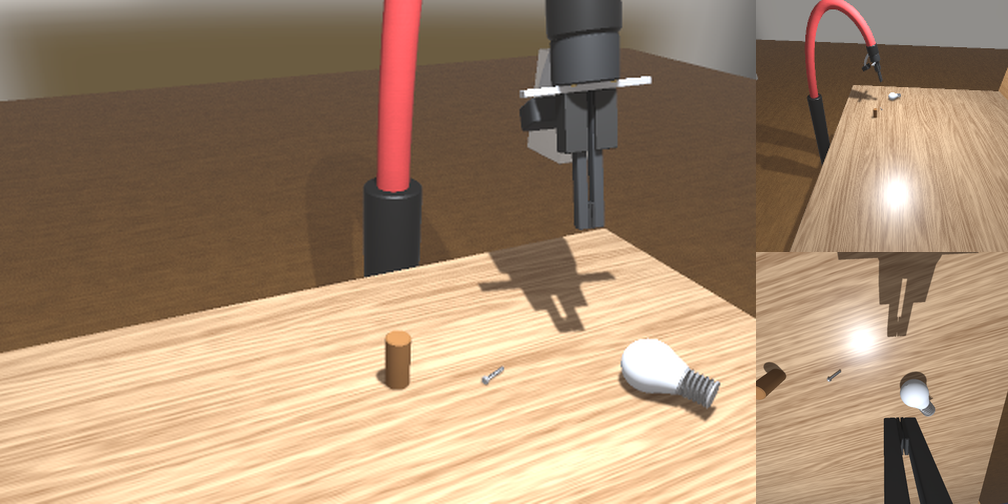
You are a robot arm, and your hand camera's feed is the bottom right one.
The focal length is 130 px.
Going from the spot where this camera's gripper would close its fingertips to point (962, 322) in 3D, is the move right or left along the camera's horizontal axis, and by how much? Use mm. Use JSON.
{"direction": "right", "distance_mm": 108}

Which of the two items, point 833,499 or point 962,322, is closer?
point 962,322

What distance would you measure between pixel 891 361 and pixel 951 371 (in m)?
0.11

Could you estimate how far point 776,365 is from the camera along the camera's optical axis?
0.21 m

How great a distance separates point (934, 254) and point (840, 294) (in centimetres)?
12.3

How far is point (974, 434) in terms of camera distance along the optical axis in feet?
1.12

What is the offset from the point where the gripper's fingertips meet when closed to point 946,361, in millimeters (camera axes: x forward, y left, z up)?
(131, -99, 63)

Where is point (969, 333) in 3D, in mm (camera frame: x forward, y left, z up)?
(207, -137, 69)

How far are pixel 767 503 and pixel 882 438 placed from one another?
49.7cm

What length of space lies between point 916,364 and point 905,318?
78mm

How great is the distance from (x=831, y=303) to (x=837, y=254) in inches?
2.01

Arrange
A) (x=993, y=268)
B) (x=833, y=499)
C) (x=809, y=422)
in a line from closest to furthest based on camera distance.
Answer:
(x=993, y=268), (x=809, y=422), (x=833, y=499)

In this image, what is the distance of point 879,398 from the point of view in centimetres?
26.0

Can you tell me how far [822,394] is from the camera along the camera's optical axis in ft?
0.80

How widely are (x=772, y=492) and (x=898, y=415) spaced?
0.48 m

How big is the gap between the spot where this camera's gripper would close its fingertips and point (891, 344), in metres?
0.14

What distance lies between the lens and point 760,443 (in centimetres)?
29.9

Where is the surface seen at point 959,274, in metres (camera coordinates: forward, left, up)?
(0.168, -0.099, 0.131)

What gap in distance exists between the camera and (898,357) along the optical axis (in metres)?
0.22

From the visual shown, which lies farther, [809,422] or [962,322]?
[809,422]

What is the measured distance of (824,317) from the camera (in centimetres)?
18.1

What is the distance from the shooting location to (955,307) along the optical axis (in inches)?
7.37

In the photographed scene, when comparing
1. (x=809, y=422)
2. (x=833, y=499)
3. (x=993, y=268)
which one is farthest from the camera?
(x=833, y=499)

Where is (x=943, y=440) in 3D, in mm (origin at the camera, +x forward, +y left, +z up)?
(343, -159, -160)

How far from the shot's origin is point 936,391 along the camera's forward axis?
260 mm

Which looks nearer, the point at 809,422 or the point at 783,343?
the point at 783,343

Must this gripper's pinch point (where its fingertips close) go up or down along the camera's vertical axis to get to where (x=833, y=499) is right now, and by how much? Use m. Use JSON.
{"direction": "down", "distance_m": 0.400}
